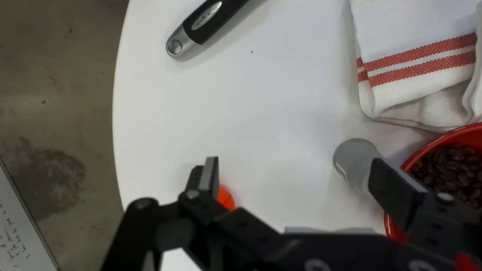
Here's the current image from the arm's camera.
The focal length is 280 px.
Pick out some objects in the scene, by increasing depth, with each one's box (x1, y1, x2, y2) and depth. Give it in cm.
white red-striped towel: [350, 0, 482, 132]; 24.0 cm
red bowl: [384, 123, 482, 242]; 25.8 cm
gray cylinder: [333, 139, 383, 195]; 25.9 cm
black silver utensil handle: [166, 0, 249, 58]; 26.9 cm
dark brown bean: [462, 146, 476, 155]; 27.4 cm
dark brown bean: [446, 161, 461, 171]; 27.5 cm
dark brown bean: [458, 173, 469, 185]; 27.6 cm

